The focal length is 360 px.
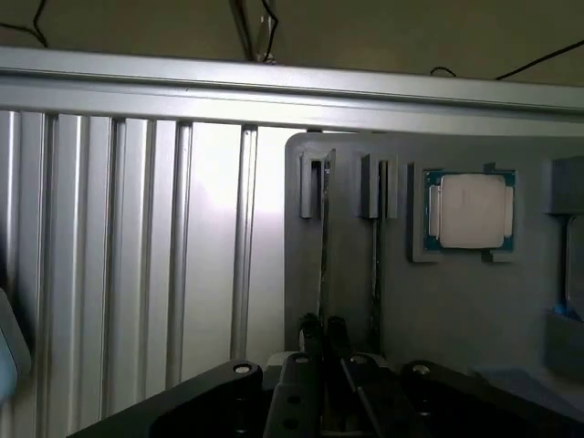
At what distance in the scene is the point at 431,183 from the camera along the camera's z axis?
0.663 feet

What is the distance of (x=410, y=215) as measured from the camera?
20.7cm

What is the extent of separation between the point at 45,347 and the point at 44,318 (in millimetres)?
18

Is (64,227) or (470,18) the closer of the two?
(64,227)

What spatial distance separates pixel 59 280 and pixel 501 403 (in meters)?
0.233

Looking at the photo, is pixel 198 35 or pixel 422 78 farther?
pixel 198 35

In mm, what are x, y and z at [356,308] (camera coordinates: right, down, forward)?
(39, 51, 214)

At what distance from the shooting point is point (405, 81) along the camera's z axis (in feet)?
0.716

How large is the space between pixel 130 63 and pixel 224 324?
0.549ft

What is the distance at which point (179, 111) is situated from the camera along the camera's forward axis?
215 millimetres

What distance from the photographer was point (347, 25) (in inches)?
42.02

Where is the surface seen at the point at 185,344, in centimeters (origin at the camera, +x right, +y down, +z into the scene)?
(-6.5, 7.5, 22.1)

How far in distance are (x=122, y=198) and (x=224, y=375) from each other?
6.24 inches

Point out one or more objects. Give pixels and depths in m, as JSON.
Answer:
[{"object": "processor chip", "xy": [469, 209], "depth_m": 0.200}, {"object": "grey holder", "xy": [455, 310], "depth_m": 0.217}, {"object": "ram", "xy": [323, 246], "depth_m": 0.208}]

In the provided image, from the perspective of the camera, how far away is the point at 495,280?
217mm

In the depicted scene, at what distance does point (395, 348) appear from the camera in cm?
21.6

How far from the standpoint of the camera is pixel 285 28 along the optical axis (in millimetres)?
1060
